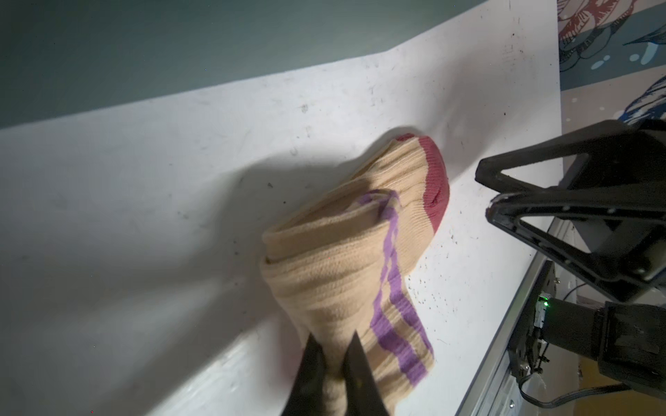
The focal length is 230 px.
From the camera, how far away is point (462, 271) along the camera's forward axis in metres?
0.229

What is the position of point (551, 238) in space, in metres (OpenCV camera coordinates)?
(0.127, 0.018, 0.135)

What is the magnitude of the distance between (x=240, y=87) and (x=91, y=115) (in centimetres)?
4.7

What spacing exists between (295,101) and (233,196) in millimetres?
50

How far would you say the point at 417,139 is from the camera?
0.488ft

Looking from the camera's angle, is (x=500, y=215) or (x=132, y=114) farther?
(x=500, y=215)

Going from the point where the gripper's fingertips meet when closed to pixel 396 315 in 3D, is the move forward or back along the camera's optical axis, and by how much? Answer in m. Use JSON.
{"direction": "forward", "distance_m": 0.023}

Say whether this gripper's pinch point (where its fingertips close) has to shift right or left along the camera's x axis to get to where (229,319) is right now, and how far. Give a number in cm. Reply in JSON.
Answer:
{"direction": "left", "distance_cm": 4.3}

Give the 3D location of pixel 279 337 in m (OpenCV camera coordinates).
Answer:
(-0.026, 0.062, 0.115)

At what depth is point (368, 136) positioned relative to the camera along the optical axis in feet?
0.457

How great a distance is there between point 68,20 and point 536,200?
20.3 centimetres

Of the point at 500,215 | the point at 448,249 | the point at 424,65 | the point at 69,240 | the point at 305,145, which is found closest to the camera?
the point at 69,240

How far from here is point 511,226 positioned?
0.141 m

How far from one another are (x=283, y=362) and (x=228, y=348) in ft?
0.102

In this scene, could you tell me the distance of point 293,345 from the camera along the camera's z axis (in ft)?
0.395

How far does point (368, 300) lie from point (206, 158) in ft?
0.265

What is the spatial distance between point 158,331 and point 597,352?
0.472 metres

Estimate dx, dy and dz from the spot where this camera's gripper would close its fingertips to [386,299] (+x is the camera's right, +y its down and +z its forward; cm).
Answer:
(2.9, -0.6, 2.4)

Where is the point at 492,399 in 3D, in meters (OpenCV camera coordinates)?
(0.198, 0.225, 0.287)

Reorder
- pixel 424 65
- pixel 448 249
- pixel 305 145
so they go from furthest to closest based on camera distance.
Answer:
pixel 448 249 → pixel 424 65 → pixel 305 145

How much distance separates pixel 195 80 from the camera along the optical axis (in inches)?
3.37

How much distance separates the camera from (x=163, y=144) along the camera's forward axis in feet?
0.266

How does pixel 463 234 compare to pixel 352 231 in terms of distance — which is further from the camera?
pixel 463 234

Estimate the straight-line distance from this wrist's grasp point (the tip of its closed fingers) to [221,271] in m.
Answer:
0.051

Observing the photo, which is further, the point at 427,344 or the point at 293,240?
the point at 427,344

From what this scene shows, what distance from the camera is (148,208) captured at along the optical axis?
0.263ft

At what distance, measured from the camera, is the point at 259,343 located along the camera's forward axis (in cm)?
11.0
